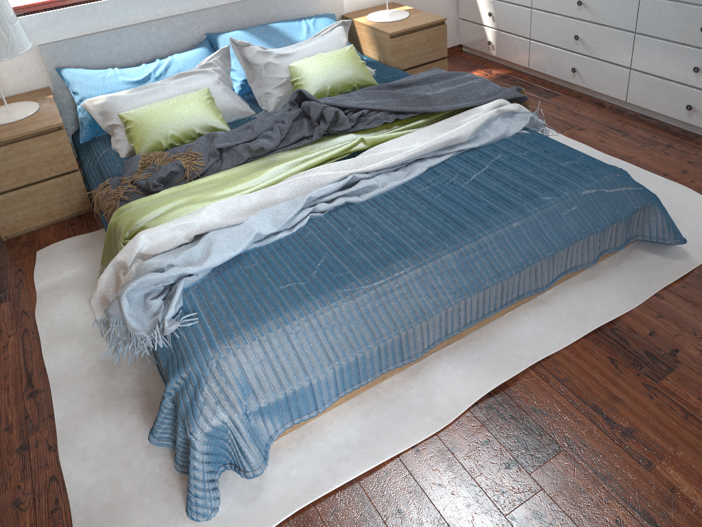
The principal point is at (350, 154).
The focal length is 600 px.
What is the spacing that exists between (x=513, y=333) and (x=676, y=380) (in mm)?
507

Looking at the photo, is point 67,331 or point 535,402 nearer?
point 535,402

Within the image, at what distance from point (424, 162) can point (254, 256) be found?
2.79ft

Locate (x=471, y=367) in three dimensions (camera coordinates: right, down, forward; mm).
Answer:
(394, 692, 1949)

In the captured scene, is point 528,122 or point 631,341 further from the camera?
point 528,122

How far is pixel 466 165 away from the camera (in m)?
2.55

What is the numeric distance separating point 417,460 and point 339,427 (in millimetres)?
252

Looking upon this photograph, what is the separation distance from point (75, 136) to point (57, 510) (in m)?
2.18

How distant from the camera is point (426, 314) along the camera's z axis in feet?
6.29

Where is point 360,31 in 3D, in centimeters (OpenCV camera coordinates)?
(6, -80, 391)

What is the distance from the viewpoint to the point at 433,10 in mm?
4479

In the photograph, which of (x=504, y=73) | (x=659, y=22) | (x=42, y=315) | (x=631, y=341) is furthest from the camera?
(x=504, y=73)

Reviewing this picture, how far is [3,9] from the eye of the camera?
273cm

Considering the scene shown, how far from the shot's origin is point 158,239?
2142 millimetres

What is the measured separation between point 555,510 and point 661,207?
1.29 m

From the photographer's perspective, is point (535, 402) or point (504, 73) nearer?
point (535, 402)

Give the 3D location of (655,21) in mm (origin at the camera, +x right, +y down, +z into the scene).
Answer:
(1620, -709, 3187)

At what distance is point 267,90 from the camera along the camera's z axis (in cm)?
329

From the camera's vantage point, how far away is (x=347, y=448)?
1.75 meters

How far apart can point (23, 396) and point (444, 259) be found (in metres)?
1.52

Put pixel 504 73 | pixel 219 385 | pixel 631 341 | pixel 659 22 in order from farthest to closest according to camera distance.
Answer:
pixel 504 73
pixel 659 22
pixel 631 341
pixel 219 385

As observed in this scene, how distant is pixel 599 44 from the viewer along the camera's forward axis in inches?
140

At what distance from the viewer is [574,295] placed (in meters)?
2.20
